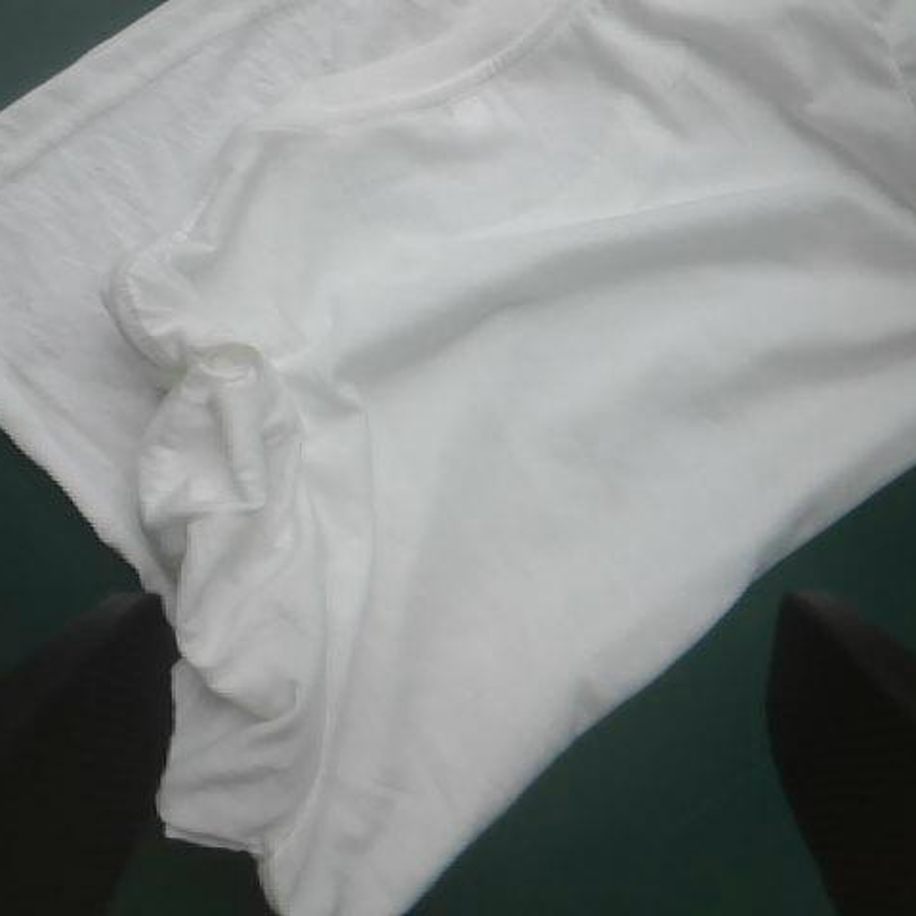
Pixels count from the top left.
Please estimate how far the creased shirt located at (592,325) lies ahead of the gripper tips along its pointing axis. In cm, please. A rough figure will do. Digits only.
26
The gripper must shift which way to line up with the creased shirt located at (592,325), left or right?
right
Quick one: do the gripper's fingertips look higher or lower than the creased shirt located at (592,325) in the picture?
lower
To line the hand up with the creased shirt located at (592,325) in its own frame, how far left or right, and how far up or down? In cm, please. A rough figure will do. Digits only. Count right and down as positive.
[5, 3]
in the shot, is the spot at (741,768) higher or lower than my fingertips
lower
